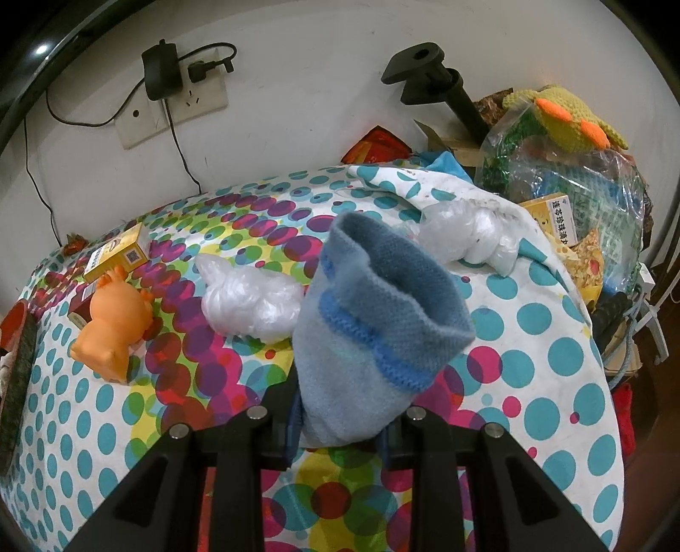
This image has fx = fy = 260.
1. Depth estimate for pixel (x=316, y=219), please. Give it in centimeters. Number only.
23.5
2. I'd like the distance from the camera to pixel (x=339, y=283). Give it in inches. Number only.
2.5
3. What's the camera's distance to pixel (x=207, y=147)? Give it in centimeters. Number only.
27.8
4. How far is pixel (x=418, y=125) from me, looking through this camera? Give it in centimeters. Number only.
28.7
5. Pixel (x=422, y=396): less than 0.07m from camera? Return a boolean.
false
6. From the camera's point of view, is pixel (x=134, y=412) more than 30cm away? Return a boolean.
false
